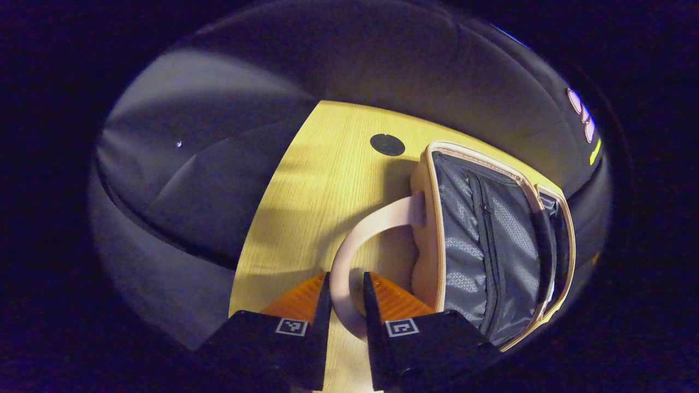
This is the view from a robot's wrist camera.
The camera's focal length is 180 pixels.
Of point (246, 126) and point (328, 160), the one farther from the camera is point (246, 126).
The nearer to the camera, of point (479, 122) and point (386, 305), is point (386, 305).
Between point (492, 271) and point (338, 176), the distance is 8.5 inches.
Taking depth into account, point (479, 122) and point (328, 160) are 12.8 inches apart.
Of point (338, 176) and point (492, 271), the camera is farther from point (338, 176).
